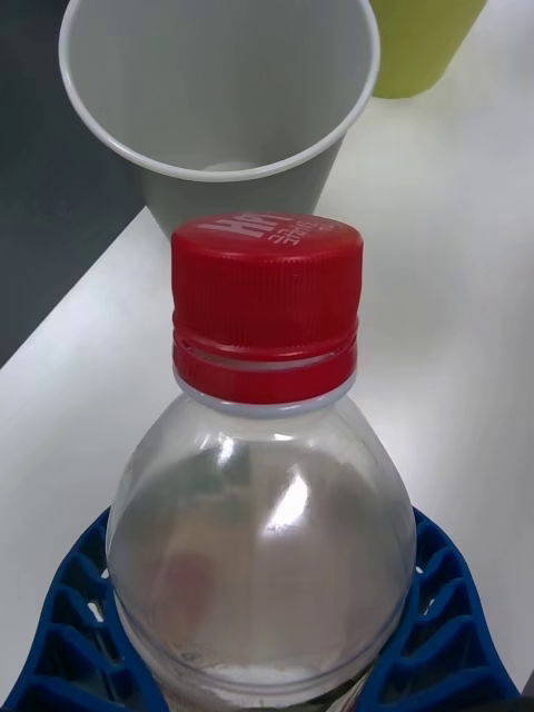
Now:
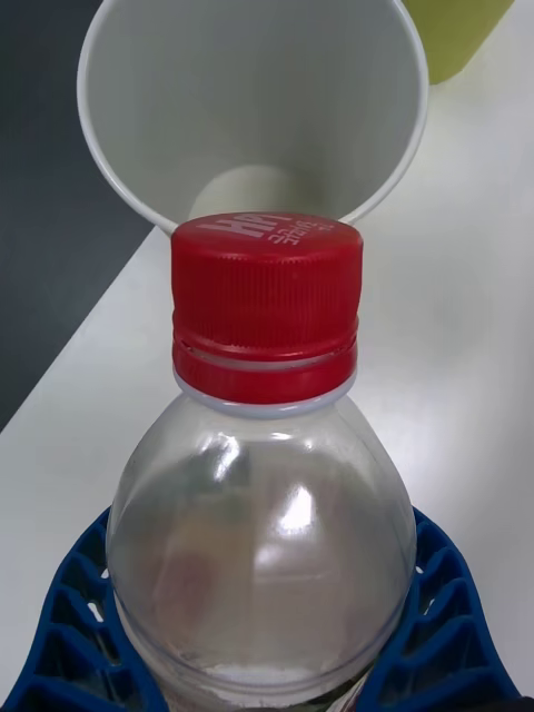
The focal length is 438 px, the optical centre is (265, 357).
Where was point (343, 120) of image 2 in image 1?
[313, 106]
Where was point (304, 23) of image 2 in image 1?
[275, 12]
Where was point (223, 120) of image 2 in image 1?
[205, 112]
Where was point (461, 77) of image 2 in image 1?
[431, 92]
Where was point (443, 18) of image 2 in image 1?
[408, 30]
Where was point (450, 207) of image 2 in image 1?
[421, 205]
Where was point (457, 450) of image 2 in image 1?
[431, 435]
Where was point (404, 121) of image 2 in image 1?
[359, 83]
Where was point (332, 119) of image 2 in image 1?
[304, 107]
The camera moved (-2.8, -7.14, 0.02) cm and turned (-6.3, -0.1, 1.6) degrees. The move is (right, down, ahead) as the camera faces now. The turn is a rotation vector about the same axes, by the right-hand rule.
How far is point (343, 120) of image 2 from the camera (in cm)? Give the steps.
Match in image 1: (313, 106)
Lens distortion: small
With the camera's turn undone = (313, 106) rotated by (6.3, 0.1, -1.6) degrees = (309, 36)
Disparity in y = 36 − 120 = -84 px
Pixels from centre = 36 − 357 = -321 px
Depth = (focal length × move down − pixels from centre × move ahead) ÷ disparity = (438 × (-7.14) − (-321) × 0.02) ÷ (-84) = (-3127.32 − (-6.42)) ÷ (-84) = -3120.9 ÷ (-84) = 37.2 cm
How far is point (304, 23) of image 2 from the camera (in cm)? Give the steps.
Match in image 1: (275, 12)
Lens distortion: small
With the camera's turn undone = (275, 12) rotated by (6.3, 0.1, -1.6) degrees = (265, -74)
Disparity in y = -74 − 23 = -97 px
Pixels from centre = -74 − 357 = -431 px
Depth = (focal length × move down − pixels from centre × move ahead) ÷ disparity = (438 × (-7.14) − (-431) × 0.02) ÷ (-97) = (-3127.32 − (-8.62)) ÷ (-97) = -3118.7 ÷ (-97) = 32.2 cm
